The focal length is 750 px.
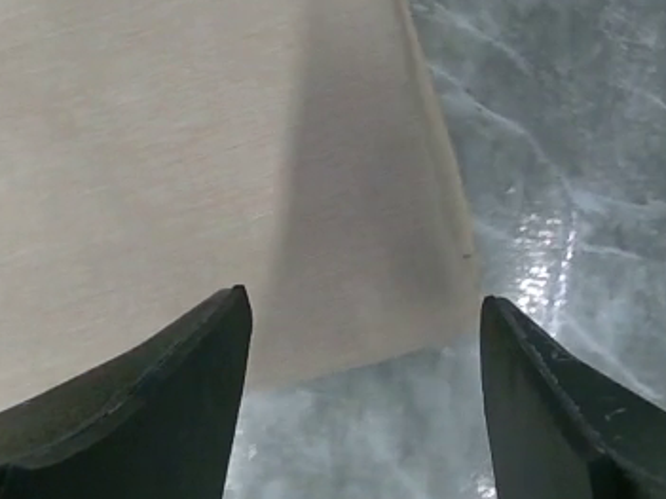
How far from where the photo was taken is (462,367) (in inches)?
8.52

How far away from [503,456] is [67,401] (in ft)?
0.23

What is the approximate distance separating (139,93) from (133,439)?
5.45 inches

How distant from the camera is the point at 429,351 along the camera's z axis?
0.709ft

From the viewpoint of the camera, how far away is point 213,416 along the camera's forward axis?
0.13 metres

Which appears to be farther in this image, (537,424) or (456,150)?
(456,150)

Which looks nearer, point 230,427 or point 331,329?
point 230,427

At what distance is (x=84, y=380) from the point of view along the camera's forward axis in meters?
0.10

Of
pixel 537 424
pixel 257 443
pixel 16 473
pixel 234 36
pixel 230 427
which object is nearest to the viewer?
pixel 16 473

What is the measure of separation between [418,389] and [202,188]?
85mm

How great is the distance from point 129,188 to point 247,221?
0.03 metres

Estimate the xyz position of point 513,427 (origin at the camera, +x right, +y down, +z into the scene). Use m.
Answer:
(0.027, 0.027, 0.110)

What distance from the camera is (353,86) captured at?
204mm

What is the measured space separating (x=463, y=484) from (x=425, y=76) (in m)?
0.12

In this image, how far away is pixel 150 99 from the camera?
0.21 metres

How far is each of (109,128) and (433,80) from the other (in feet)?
0.30

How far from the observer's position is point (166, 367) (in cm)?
10.3

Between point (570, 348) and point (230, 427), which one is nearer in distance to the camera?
point (230, 427)

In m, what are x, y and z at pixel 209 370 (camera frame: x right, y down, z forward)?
(-0.020, 0.020, 0.124)

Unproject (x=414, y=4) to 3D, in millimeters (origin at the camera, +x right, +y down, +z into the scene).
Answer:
(22, -67, 199)

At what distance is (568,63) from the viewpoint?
19.9cm

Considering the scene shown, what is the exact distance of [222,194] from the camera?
0.21 metres

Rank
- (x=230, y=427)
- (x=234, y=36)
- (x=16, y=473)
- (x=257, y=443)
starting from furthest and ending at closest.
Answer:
(x=257, y=443) > (x=234, y=36) > (x=230, y=427) > (x=16, y=473)
